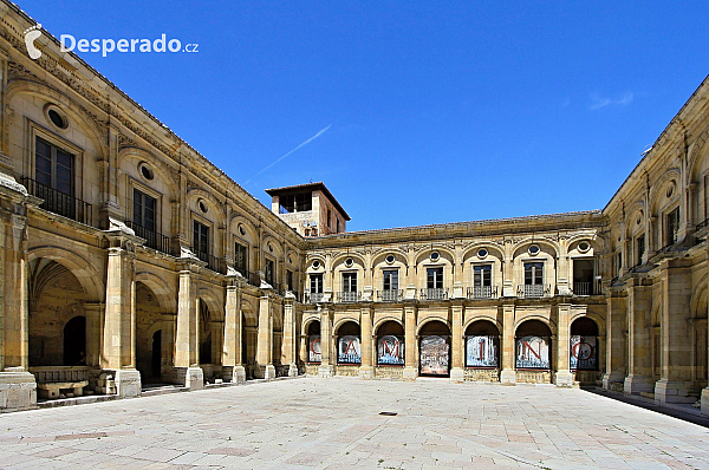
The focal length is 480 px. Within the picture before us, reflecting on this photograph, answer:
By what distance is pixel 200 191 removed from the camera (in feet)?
70.6

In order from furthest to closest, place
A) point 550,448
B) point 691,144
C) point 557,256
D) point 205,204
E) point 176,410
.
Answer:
point 557,256
point 205,204
point 691,144
point 176,410
point 550,448

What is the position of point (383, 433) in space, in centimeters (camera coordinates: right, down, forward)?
(62, 427, 1038)

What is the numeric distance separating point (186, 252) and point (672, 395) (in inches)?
736

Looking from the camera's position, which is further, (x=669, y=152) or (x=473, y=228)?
(x=473, y=228)

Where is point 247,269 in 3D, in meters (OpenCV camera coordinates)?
(-5.75, 1.88, 26.00)

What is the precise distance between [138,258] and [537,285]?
2127cm

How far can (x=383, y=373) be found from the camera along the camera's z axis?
30297 millimetres

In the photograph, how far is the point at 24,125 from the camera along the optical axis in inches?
525

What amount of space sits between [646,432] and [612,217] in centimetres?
1734

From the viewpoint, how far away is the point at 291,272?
31703 mm

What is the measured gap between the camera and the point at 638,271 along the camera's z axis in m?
20.1

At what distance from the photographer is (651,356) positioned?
1984 centimetres

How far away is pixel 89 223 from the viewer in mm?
15273

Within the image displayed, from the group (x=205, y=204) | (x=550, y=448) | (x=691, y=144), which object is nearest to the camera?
(x=550, y=448)

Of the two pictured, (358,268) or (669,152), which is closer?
(669,152)

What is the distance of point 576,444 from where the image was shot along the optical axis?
31.7 ft

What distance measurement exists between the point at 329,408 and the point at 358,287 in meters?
17.0

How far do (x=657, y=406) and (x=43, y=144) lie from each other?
2123 centimetres

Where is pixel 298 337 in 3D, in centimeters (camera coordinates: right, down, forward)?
(-367, 668, 3159)

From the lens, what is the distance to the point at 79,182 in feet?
49.6

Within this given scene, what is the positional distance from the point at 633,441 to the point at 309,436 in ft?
22.4

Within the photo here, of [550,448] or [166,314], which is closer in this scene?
[550,448]
